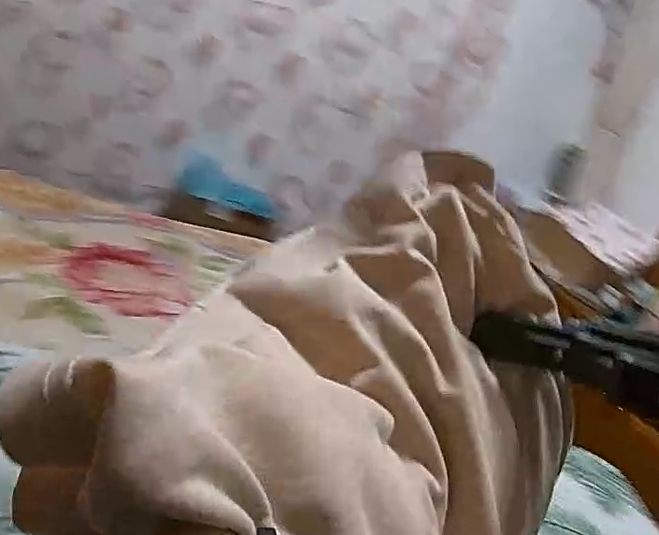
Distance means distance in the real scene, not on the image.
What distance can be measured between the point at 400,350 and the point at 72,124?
1.876 m

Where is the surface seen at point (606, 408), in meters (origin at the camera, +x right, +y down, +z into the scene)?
(0.793, 0.345, 1.467)

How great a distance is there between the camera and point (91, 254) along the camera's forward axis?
40.98 inches

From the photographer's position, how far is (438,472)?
171 millimetres

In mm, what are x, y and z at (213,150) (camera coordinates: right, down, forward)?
(-391, -423, 1991)

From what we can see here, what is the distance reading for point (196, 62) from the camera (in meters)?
1.846

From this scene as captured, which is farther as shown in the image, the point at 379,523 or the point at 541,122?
the point at 541,122

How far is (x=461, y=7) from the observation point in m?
2.020

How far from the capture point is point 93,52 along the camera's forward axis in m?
1.711

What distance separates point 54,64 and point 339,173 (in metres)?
1.083

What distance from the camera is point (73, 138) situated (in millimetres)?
1800

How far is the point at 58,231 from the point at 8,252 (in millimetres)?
169

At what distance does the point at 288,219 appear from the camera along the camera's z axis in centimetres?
217.1

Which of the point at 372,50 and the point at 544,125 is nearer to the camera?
the point at 372,50

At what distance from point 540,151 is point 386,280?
2.412m

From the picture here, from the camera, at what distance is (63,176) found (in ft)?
6.010

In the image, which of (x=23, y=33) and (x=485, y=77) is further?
(x=485, y=77)
